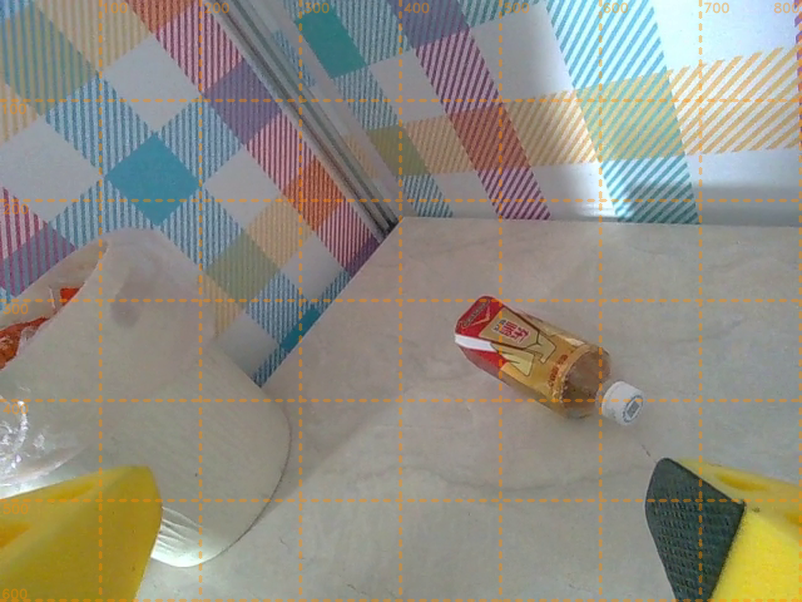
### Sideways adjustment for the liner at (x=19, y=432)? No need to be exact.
Roughly 297 millimetres to the left for the liner at (x=19, y=432).

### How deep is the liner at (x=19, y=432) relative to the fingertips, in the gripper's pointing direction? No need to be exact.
Still 229 millimetres.

